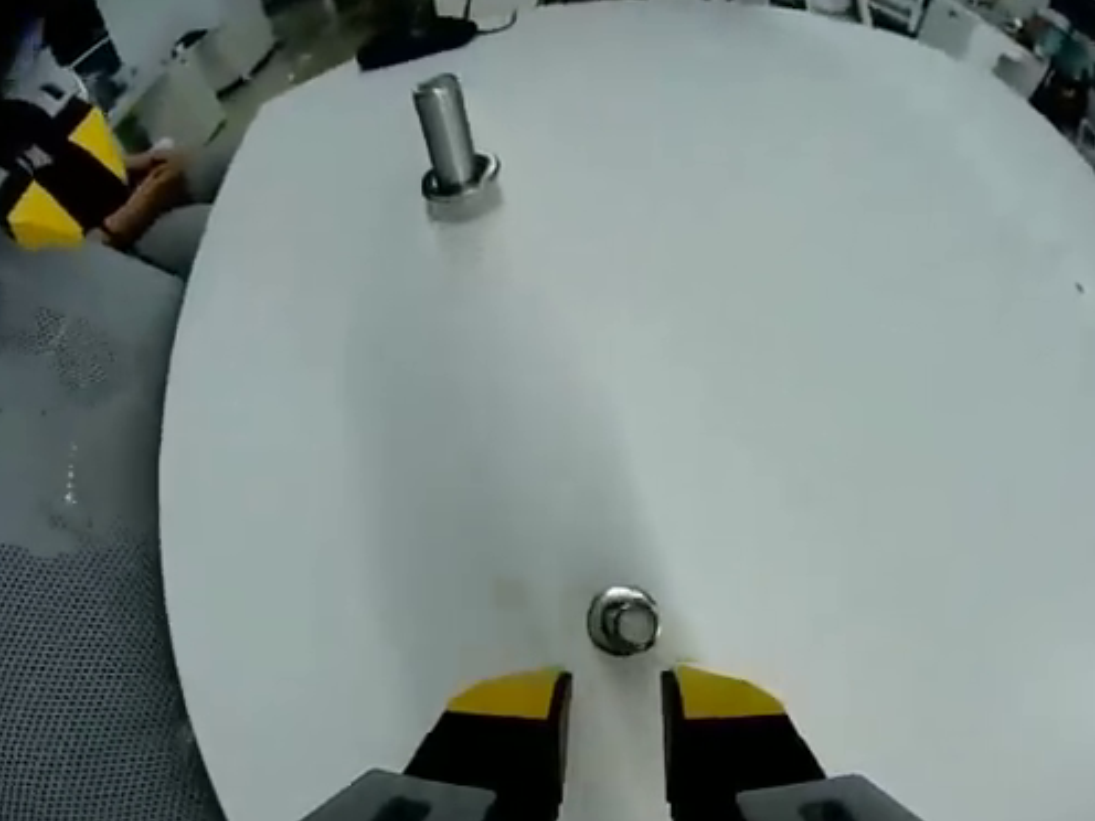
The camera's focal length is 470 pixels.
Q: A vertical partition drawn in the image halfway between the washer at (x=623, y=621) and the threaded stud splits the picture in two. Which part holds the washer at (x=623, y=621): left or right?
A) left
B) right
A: B
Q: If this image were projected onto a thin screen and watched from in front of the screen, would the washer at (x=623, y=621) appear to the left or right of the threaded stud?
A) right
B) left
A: A
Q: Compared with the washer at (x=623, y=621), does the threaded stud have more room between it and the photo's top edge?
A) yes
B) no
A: B
